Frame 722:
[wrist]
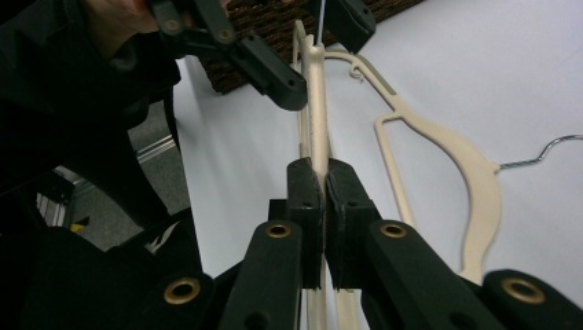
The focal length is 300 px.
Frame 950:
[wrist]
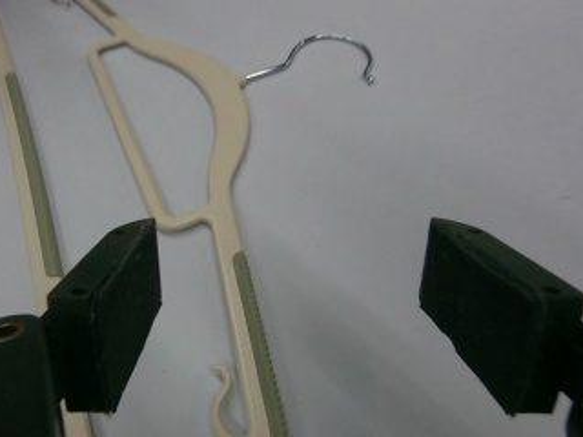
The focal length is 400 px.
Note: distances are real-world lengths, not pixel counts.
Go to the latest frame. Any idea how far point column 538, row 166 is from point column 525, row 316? 6.0 inches
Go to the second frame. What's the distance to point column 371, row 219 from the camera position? 7.0 inches
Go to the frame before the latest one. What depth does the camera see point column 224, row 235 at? 9.9 inches
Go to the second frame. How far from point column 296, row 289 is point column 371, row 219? 1.9 inches
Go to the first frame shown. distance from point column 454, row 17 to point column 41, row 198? 70.7 inches
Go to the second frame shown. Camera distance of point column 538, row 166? 7.7 inches
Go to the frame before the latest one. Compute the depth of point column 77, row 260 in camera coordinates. 11.9 inches
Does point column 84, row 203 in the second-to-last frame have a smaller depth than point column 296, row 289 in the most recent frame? no
